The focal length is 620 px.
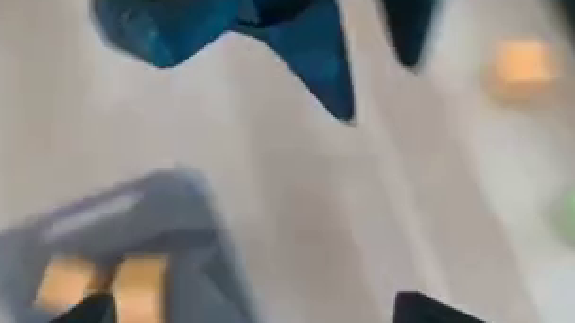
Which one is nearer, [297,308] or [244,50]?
[297,308]

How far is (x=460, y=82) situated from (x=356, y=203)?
0.117 meters

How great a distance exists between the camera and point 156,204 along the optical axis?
1.238 feet

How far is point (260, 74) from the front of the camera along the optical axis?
0.462 metres

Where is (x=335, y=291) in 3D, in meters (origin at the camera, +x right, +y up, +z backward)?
(0.031, -0.086, -0.403)

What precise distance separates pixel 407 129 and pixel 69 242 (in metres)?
0.244

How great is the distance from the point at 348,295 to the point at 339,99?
0.176 meters

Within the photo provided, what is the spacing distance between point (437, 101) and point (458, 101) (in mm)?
14

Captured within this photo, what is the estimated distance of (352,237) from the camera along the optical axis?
1.371ft

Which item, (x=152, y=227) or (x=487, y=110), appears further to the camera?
(x=487, y=110)

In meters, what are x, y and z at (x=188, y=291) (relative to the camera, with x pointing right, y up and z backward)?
(-0.067, -0.087, -0.401)

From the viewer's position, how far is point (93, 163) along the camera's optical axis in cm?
43.5

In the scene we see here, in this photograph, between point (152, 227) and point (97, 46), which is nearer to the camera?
point (152, 227)

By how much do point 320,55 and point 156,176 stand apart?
147 mm

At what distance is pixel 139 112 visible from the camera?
0.450 metres

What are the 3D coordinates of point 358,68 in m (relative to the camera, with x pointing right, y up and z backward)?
(0.049, 0.066, -0.465)

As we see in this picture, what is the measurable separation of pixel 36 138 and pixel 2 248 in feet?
0.422

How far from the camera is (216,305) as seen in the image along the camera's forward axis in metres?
0.397

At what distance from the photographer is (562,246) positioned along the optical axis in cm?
41.6

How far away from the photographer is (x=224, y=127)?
44.7 centimetres

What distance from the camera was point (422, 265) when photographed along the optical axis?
41.1 centimetres
